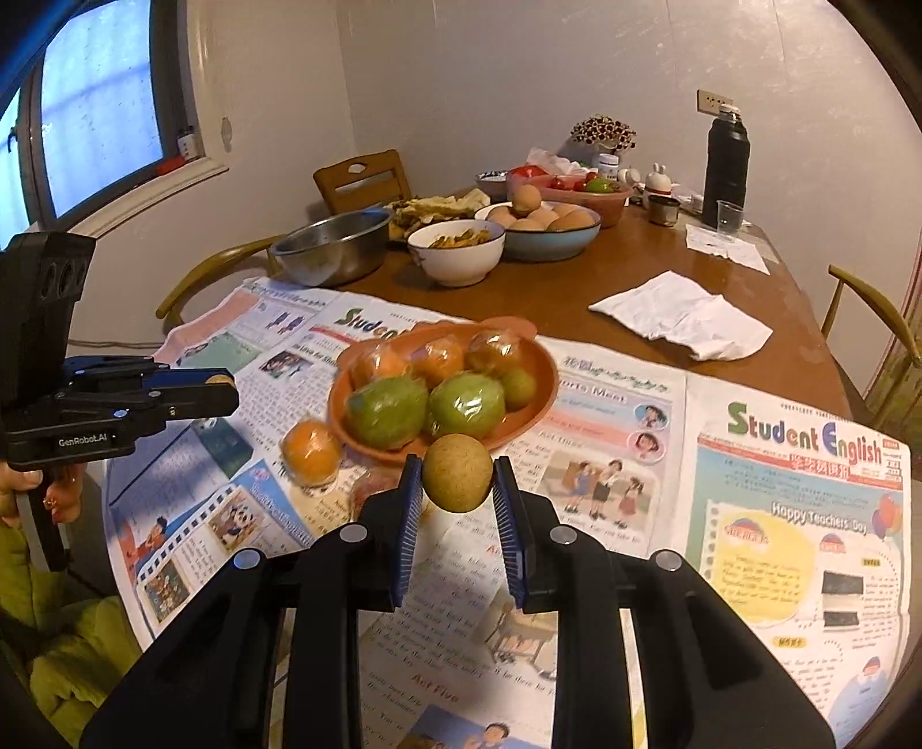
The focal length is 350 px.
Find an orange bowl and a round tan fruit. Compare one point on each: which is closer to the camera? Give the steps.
Orange bowl: pixel (541, 369), depth ≈ 24.3 cm
Round tan fruit: pixel (457, 472), depth ≈ 11.1 cm
Depths: 11.1 < 24.3
Closer: round tan fruit
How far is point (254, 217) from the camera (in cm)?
98.4
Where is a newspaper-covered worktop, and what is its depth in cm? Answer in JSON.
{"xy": [605, 403], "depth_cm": 24.1}
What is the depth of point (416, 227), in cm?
54.4
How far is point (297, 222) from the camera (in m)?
1.151
